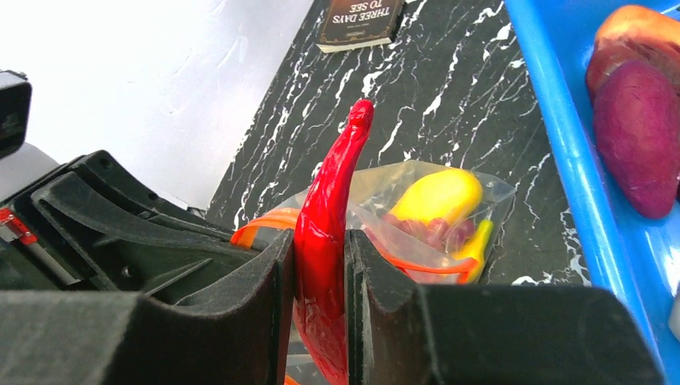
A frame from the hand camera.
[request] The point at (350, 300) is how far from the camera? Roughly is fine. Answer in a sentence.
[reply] The estimated depth of the point at (350, 300) from the camera is 11 centimeters.
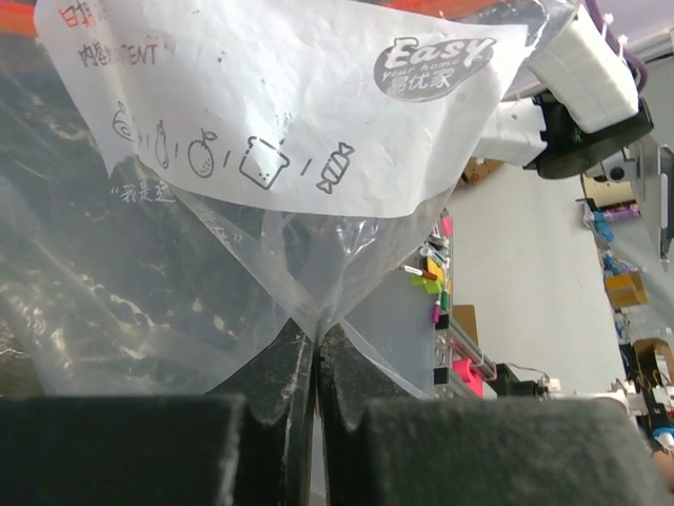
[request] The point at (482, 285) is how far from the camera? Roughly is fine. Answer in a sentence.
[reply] The estimated depth of the point at (482, 285) from the camera is 239 centimeters.
